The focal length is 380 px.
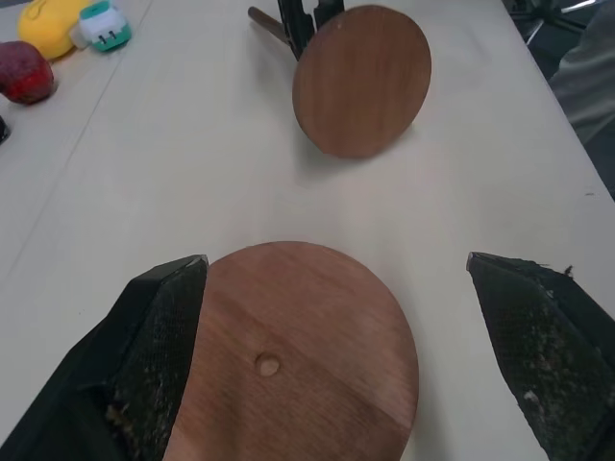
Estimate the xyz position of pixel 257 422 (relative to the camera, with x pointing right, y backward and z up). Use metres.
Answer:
(-0.022, -0.168, -0.085)

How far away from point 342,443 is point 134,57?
44.8 centimetres

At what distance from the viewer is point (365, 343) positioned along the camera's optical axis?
0.179 meters

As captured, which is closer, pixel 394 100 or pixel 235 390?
pixel 235 390

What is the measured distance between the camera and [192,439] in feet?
0.556

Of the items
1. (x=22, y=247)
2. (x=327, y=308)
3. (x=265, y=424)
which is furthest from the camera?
(x=22, y=247)

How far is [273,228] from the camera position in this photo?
0.243 m

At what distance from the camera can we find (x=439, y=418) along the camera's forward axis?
16.5 cm

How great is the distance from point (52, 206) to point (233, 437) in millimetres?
246

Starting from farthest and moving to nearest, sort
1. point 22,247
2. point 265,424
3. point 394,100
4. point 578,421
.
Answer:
point 22,247 → point 394,100 → point 265,424 → point 578,421

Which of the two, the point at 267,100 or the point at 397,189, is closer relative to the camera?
the point at 397,189

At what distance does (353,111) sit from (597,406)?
0.197 m

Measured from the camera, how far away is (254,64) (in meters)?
0.359

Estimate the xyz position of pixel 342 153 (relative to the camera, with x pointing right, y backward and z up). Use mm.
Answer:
(23, -244, 51)

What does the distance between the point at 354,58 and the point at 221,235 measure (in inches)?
5.27

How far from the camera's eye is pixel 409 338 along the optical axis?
17.7cm

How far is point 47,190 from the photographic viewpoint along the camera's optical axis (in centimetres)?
31.6

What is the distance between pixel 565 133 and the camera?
24.3cm

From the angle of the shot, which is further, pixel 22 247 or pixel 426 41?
pixel 22 247

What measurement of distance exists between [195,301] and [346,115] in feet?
0.551

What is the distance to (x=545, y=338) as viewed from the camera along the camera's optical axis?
70mm

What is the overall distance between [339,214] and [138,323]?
0.603ft

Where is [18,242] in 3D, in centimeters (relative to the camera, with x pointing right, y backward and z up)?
(-21.9, -28.6, -0.7)
